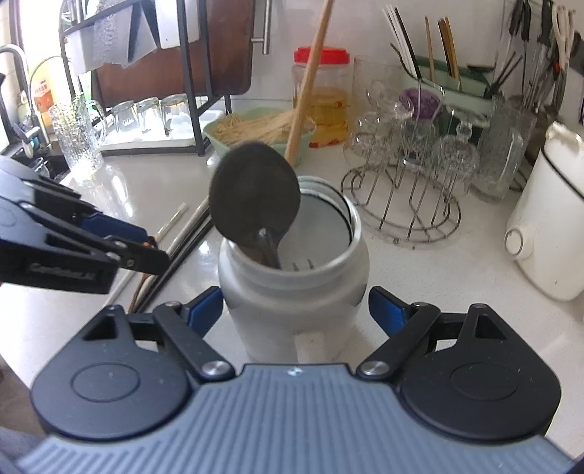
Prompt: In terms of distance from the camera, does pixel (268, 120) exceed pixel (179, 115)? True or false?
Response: false

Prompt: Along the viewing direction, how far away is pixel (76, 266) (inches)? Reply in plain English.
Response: The range from the camera to pixel (76, 266) is 3.5 inches.

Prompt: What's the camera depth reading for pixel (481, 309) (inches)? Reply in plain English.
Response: The distance from the camera to pixel (481, 309) comes out to 3.0 inches.

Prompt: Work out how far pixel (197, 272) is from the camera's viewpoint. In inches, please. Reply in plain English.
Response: The camera sees pixel (197, 272) at a depth of 10.3 inches.

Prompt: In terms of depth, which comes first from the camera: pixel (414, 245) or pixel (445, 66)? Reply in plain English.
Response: In the depth comparison of pixel (414, 245) and pixel (445, 66), the closer one is pixel (414, 245).

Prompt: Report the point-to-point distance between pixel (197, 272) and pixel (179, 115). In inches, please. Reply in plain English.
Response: Measured in 3D, the distance from pixel (197, 272) to pixel (179, 115) is 13.0 inches.

